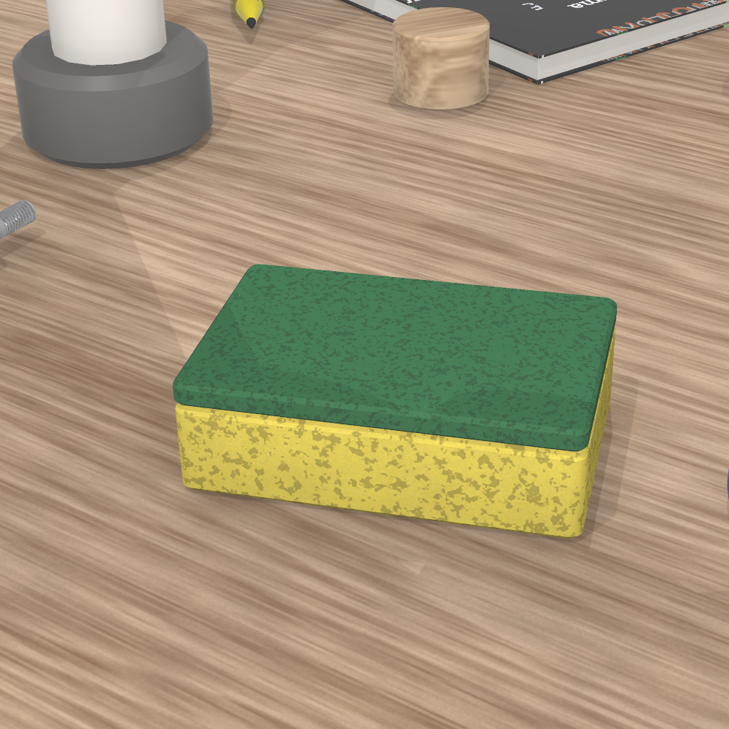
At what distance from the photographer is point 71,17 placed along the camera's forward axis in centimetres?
54.1

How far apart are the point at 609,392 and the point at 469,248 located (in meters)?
0.103

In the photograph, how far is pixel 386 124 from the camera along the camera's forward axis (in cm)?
58.7

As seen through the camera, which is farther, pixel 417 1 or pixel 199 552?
pixel 417 1

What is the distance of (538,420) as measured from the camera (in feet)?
1.162

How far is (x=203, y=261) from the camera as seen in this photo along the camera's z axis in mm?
494

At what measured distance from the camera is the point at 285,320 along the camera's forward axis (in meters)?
0.396

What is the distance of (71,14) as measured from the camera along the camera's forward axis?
0.541m

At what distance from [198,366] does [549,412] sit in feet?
0.282

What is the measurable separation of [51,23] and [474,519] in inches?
10.89

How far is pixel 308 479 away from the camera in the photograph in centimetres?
37.5

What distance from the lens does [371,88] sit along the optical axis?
61.8cm

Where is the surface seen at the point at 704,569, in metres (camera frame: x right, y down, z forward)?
(0.078, 0.047, 0.357)

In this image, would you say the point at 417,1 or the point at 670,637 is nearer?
the point at 670,637

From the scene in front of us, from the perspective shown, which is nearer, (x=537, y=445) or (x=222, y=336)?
(x=537, y=445)

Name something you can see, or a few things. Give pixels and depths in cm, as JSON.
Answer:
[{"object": "cylinder", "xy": [440, 58], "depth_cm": 58.5}]

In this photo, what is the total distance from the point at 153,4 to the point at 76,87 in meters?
0.041

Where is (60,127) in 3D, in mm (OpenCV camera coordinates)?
(-107, -83, 548)
